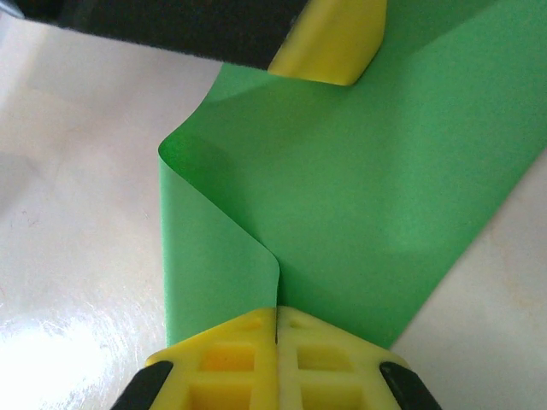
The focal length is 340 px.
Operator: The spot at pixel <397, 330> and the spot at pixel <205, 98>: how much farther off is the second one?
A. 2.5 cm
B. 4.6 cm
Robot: B
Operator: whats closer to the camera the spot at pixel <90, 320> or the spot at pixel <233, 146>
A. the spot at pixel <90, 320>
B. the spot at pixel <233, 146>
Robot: B
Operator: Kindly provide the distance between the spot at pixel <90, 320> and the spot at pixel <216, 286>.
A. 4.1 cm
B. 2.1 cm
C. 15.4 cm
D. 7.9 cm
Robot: D
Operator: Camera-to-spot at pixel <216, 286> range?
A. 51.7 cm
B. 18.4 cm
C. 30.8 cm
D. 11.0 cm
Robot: D
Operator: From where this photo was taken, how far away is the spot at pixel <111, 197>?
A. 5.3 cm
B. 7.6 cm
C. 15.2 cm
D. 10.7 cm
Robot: C
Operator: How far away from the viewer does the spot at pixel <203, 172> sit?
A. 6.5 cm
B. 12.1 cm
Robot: B
